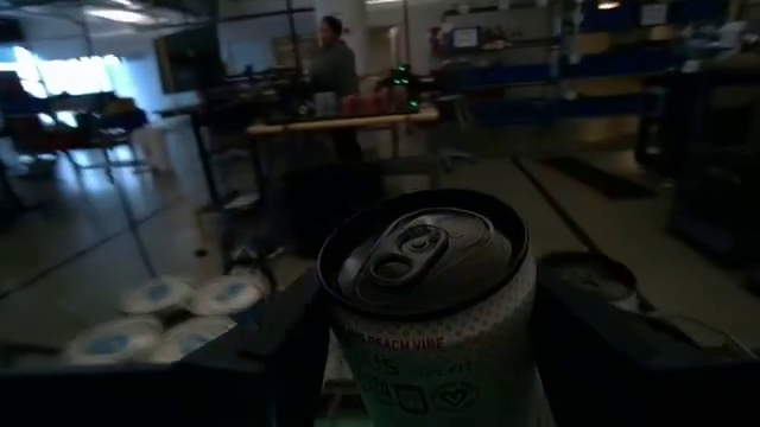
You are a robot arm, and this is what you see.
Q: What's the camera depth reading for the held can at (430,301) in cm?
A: 8.2
